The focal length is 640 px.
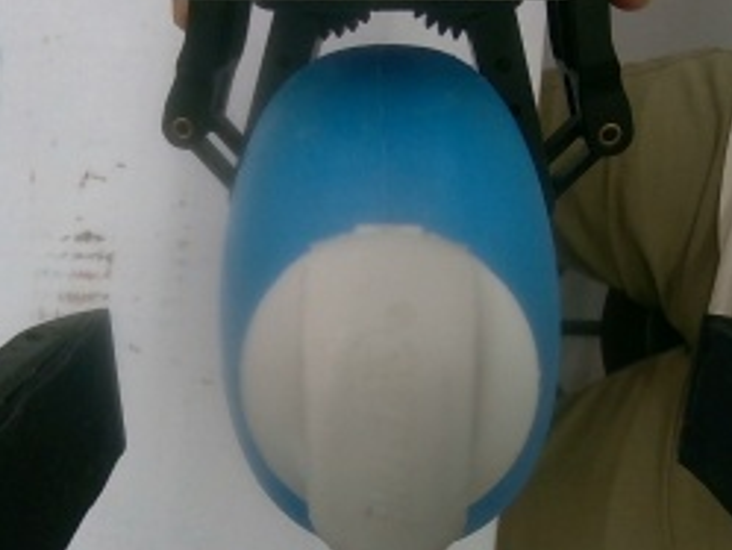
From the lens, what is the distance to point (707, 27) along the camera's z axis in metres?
1.003

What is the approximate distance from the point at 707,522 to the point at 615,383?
117mm

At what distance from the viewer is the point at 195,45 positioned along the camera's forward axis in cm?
13.3

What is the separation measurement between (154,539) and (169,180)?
0.199 metres

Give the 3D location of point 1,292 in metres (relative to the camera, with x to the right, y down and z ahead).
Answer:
(-0.207, 0.010, 0.351)

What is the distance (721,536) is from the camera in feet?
1.487

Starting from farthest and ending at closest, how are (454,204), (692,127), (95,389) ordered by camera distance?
(692,127) → (95,389) → (454,204)

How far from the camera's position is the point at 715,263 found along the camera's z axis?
45.7cm

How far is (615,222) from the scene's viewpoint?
483 mm

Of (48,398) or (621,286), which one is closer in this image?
(48,398)

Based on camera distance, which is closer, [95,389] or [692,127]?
[95,389]

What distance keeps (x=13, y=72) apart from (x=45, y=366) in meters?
0.337

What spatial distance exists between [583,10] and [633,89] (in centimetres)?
39.7

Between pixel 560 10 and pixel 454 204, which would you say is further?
pixel 560 10

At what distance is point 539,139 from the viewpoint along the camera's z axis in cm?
13.3

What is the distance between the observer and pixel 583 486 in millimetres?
482

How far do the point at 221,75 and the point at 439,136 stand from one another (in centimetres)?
8.1

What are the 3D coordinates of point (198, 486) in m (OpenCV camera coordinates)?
(-0.092, 0.117, 0.344)

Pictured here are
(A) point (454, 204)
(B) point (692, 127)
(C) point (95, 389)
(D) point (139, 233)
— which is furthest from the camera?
(B) point (692, 127)

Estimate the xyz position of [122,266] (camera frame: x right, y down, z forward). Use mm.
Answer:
(-137, -5, 351)

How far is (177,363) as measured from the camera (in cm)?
34.8

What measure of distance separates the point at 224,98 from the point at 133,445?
254 mm

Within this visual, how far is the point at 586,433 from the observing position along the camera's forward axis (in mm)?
498
